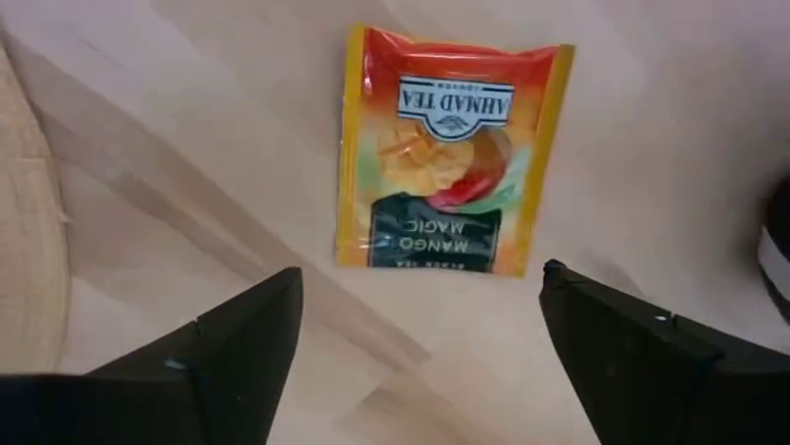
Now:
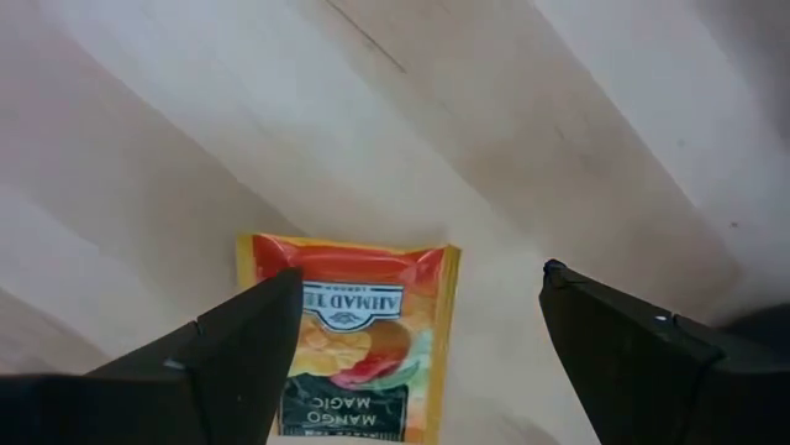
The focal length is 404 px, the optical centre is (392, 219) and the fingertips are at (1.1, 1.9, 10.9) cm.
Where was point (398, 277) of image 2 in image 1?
[510, 75]
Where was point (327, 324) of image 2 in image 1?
[433, 131]
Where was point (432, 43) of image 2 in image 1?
out of view
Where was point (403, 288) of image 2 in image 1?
[513, 89]
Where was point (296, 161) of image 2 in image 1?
out of view
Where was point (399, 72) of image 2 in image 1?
out of view
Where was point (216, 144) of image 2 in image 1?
out of view
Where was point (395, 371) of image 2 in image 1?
[491, 193]
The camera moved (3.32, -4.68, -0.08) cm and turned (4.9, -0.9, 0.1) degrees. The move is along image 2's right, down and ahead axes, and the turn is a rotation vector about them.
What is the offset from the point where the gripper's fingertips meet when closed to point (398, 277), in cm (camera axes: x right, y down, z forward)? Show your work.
In image 1: (510, 75)
Lens distortion: small
Corrected for the turn = (510, 75) rotated by (-4.9, 0.9, -0.1) degrees = (514, 112)
Parallax in y = 112 - 277 = -165 px
Pixels from centre = 112 - 219 = -107 px
Depth = (focal length * move down - pixels from centre * move ahead) / parallax = (404 * (-4.68) - (-107) * (-0.08)) / (-165) = (-1890.72 - 8.56) / (-165) = -1899.28 / (-165) = 11.5 cm
Right of the camera = (x - centre x) * depth / focal length = (398 - 392) * 11.5 / 404 = 0.2 cm
Down from the camera = (y - centre y) * depth / focal length = (277 - 219) * 11.5 / 404 = 1.7 cm
Offset = (right, down, depth) - fingertips = (0.2, 1.7, 11.5) - (1.1, 1.9, 10.9) = (-0.9, -0.2, 0.6) cm
Is that point where the fingertips would close? maybe
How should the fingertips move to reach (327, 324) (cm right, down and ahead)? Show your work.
In image 1: (433, 131)
Lens distortion: small
Corrected for the turn = (433, 131) rotated by (-4.9, 0.9, -0.1) degrees = (439, 166)
Parallax in y = 166 - 324 = -158 px
Pixels from centre = 166 - 219 = -53 px
Depth = (focal length * move down - pixels from centre * move ahead) / parallax = (404 * (-4.68) - (-53) * (-0.08)) / (-158) = (-1890.72 - 4.24) / (-158) = -1894.96 / (-158) = 12.0 cm
Right of the camera = (x - centre x) * depth / focal length = (327 - 392) * 12.0 / 404 = -1.9 cm
Down from the camera = (y - centre y) * depth / focal length = (324 - 219) * 12.0 / 404 = 3.1 cm
Offset = (right, down, depth) - fingertips = (-1.9, 3.1, 12.0) - (1.1, 1.9, 10.9) = (-3.0, 1.2, 1.1) cm
Is that point where the fingertips would close? maybe
